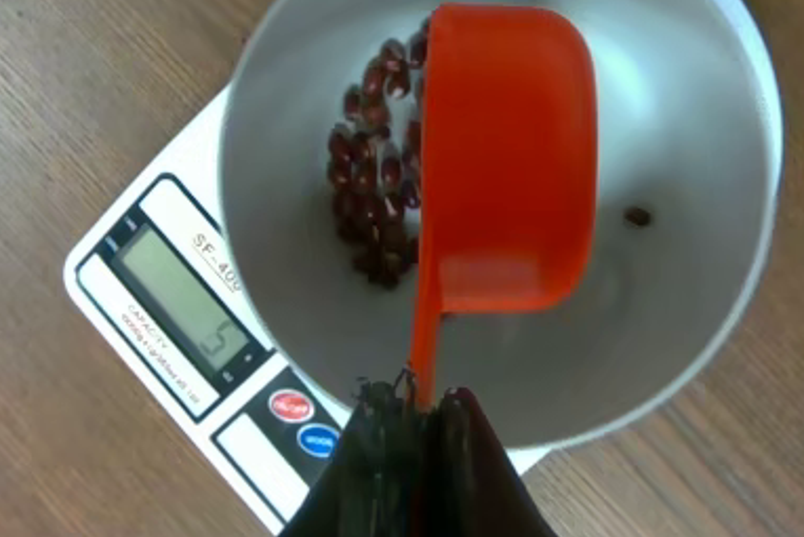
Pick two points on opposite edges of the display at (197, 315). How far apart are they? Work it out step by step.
True span ≈ 5.1 cm
Edges: (133, 241), (233, 357)
Span in the image = √((233 − 133)² + (357 − 241)²) = 153 px
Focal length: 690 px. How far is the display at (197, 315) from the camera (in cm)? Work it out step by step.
Distance from the camera = focal length × true span / span in the image = 690 × 5.1 / 153 = 23.0 cm
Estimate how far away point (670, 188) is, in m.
0.181
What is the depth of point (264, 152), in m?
0.163
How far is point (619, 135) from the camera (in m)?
0.185
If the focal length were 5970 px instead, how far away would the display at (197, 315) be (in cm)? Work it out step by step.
Distance from the camera = focal length × true span / span in the image = 5970 × 5.1 / 153 = 199.0 cm
